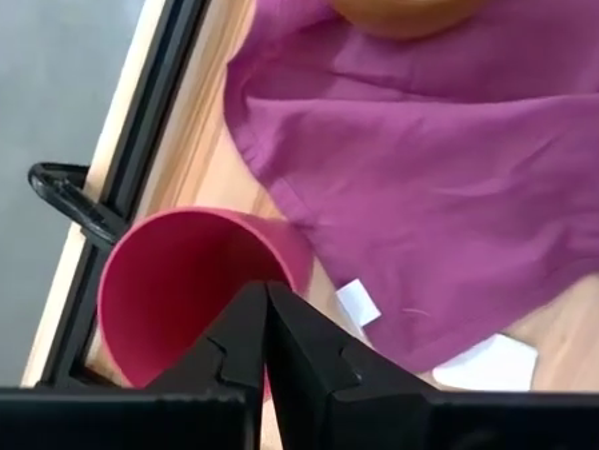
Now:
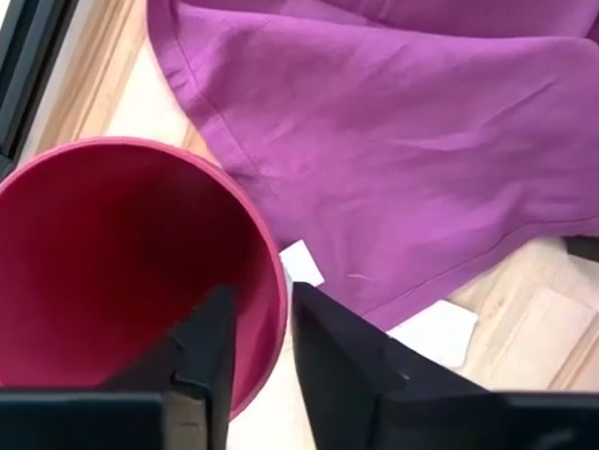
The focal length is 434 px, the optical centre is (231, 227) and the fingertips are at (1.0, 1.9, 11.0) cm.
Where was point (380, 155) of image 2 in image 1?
[421, 203]
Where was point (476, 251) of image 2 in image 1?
[528, 285]
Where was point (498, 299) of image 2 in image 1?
[560, 335]
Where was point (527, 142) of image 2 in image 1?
[554, 184]
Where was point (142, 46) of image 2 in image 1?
[221, 129]
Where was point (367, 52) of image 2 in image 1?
[394, 123]
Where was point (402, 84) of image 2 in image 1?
[429, 144]
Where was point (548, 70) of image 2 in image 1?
[556, 123]
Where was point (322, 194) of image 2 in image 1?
[372, 238]
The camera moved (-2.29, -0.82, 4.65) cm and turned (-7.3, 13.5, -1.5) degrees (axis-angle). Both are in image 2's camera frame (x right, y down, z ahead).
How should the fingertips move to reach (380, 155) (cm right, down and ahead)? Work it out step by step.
Match in image 1: (421, 203)
Lens distortion: small
Corrected for the turn = (421, 203) rotated by (7.3, -13.5, 1.5) degrees = (312, 154)
Disparity in x = 312 - 380 = -68 px
Pixels from centre = 312 - 231 = 81 px
Depth = (focal length * move right - pixels from centre * move ahead) / disparity = (434 * (-2.29) - 81 * 4.65) / (-68) = (-993.86 - 376.65) / (-68) = -1370.51 / (-68) = 20.2 cm
Right of the camera = (x - centre x) * depth / focal length = (380 - 231) * 20.2 / 434 = 6.9 cm
Down from the camera = (y - centre y) * depth / focal length = (155 - 227) * 20.2 / 434 = -3.4 cm
From the fingertips = (right, down, depth) - fingertips = (6.9, -3.4, 20.2) - (1.0, 1.9, 11.0) = (5.9, -5.3, 9.2) cm
Between the fingers? no
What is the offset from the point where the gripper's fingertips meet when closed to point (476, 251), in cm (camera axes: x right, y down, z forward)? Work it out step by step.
Match in image 1: (528, 285)
Lens distortion: small
Corrected for the turn = (528, 285) rotated by (7.3, -13.5, 1.5) degrees = (394, 231)
Disparity in x = 394 - 476 = -82 px
Pixels from centre = 394 - 231 = 163 px
Depth = (focal length * move right - pixels from centre * move ahead) / disparity = (434 * (-2.29) - 163 * 4.65) / (-82) = (-993.86 - 757.95) / (-82) = -1751.81 / (-82) = 21.4 cm
Right of the camera ≈ 12.3 cm
Down from the camera ≈ 1.2 cm
From the fingertips = (right, down, depth) - fingertips = (12.3, 1.2, 21.4) - (1.0, 1.9, 11.0) = (11.3, -0.7, 10.4) cm
Between the fingers? no
